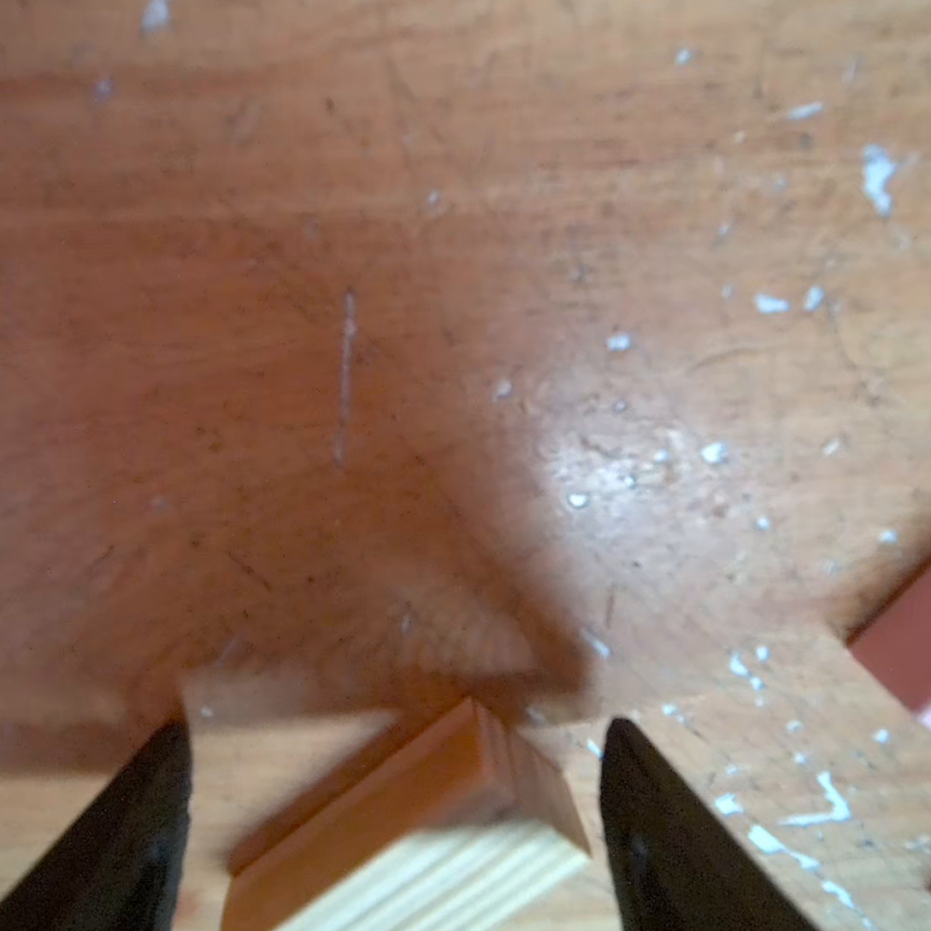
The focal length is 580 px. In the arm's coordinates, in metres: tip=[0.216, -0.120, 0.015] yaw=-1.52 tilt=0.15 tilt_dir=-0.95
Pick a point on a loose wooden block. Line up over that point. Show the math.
Loose wooden block: at (409, 825)
Spot straight below the gripper: (395, 750)
Offset right in the picture: about 0.001 m
Offset up in the picture: about -0.002 m
Picture right, in the arm's axes = (cos(yaw), sin(yaw)) = (cos(-1.52), sin(-1.52)) = (0.051, -0.999)
Picture up, in the arm's axes = (-sin(yaw), cos(yaw)) = (0.999, 0.051)
Move = offset right * picture right + offset up * picture up = 0.001 * (0.051, -0.999) + (-0.002) * (0.999, 0.051) = (-0.002, -0.001) m
New position = tip + move = (0.216, -0.120) + (-0.002, -0.001) = (0.214, -0.121) m
Length of the move = sqrt((-0.002)^2 + (-0.001)^2) = 0.002 m
Already lined up (within 0.02 m)? 0.002 < 0.02, so yes
